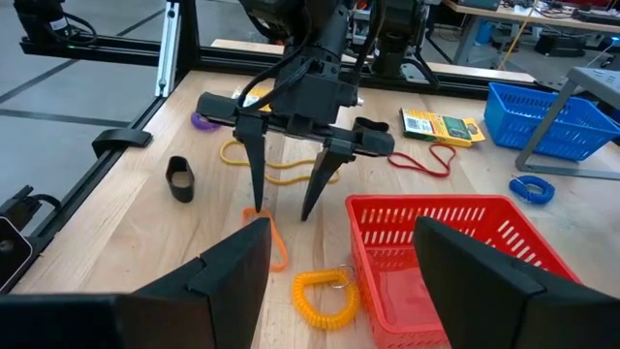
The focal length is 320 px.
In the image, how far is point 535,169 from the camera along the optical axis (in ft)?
1.396

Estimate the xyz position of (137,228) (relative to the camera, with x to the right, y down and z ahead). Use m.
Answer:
(-0.159, 0.048, 0.284)

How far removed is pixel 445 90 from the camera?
0.587 meters

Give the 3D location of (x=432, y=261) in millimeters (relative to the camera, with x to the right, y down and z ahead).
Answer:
(36, 25, 92)

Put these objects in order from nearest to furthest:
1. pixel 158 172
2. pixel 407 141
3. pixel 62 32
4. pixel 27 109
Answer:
pixel 158 172 → pixel 407 141 → pixel 62 32 → pixel 27 109

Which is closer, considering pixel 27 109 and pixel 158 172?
pixel 158 172

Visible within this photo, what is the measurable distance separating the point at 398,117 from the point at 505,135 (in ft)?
0.509

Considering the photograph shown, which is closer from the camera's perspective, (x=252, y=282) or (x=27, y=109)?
(x=252, y=282)

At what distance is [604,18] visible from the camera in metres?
1.983

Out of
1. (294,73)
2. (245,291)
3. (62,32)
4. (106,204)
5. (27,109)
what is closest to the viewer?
(245,291)

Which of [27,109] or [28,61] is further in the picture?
[28,61]

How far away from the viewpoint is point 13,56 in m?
2.408

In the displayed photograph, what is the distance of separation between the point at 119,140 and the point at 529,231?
1.410 feet

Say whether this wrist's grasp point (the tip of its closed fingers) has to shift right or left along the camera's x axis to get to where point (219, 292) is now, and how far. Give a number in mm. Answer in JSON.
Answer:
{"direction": "left", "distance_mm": 29}

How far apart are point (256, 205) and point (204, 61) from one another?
1.229 feet

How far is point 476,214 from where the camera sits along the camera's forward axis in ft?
0.946

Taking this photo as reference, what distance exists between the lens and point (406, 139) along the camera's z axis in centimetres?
45.5

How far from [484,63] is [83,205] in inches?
147.27

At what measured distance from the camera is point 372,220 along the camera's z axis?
0.276 metres

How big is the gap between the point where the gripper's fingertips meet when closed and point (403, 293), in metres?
0.181

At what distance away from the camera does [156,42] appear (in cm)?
57.2

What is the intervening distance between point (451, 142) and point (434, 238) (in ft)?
1.327

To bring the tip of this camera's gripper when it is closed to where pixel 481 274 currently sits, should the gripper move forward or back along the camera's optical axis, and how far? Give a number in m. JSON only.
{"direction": "back", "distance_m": 0.040}

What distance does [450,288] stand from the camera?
0.271ft

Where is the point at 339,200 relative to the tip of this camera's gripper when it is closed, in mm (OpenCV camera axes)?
(20, 8, 231)

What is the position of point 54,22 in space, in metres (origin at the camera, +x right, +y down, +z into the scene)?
(-0.442, -0.263, 0.534)

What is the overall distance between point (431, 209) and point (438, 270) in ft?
0.666
